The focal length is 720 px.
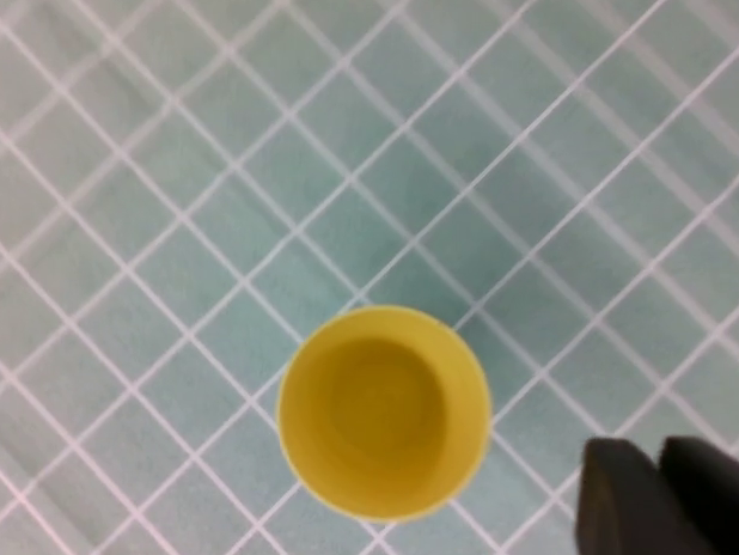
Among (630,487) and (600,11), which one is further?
(600,11)

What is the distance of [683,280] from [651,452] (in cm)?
9.1

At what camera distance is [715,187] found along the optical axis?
0.39 meters

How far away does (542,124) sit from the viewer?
1.284 ft

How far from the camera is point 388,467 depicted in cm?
32.7

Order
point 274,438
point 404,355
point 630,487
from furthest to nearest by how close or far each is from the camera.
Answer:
1. point 274,438
2. point 404,355
3. point 630,487

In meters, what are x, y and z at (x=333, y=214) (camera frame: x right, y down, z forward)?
(-0.020, -0.034, 0.388)

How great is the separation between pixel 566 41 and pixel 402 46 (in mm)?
88

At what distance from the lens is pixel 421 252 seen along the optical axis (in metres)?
0.39

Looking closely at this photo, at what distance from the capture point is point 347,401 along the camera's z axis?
0.35 meters

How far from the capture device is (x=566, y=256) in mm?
385

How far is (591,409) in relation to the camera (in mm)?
378

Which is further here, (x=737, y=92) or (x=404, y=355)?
(x=737, y=92)

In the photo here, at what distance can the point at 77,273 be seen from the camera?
387 mm

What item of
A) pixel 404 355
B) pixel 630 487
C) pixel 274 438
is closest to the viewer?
pixel 630 487

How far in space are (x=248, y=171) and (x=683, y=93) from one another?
23.6 cm

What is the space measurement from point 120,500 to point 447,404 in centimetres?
18.1

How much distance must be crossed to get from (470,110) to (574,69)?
5.9cm

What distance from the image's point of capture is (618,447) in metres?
0.11

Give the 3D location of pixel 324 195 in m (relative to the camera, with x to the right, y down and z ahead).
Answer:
(-0.024, -0.044, 0.389)

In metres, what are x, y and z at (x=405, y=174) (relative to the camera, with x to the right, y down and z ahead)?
(0.020, -0.056, 0.390)

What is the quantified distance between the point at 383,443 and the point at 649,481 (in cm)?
25.9

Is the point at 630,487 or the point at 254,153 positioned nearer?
the point at 630,487
